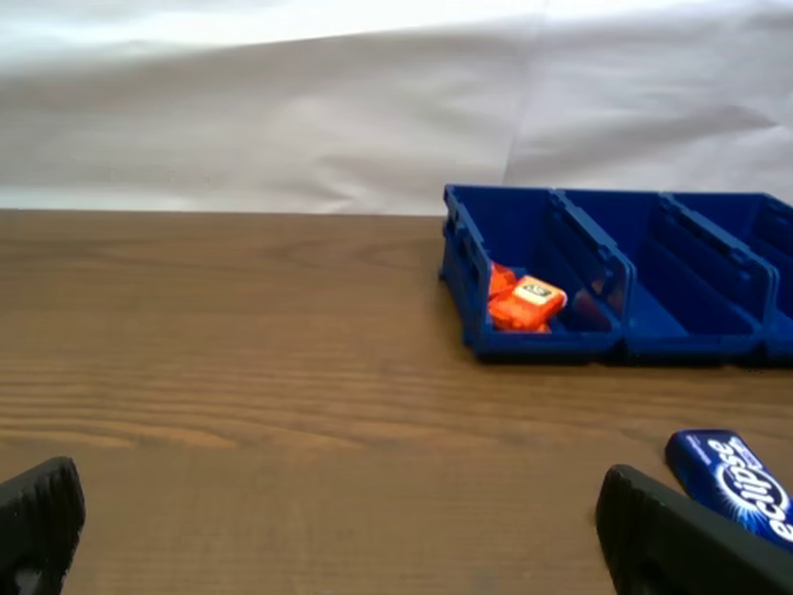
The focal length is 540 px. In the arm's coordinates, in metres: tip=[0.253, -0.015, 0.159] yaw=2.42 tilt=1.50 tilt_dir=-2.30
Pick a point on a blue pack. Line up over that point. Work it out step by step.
Blue pack: at (724, 476)
Where the gripper would land: below the image
Offset right in the image ≈ 0.206 m
Offset up in the image ≈ 0.141 m
Image right, in the arm's axes = (cos(yaw), sin(yaw)) = (cos(2.42), sin(2.42)) = (-0.751, 0.661)
Image up, in the arm's axes = (-sin(yaw), cos(yaw)) = (-0.661, -0.751)
Move = offset right × image right + offset up × image up = 0.206 × (-0.751, 0.661) + 0.141 × (-0.661, -0.751) = (-0.248, 0.030) m
Goal = tip + move = (0.253, -0.015) + (-0.248, 0.030) = (0.005, 0.015) m
Length of the move = √((-0.248)² + 0.030²) = 0.250 m
Lined up before the move (within 0.02 m)? 0.250 ≥ 0.02, so no
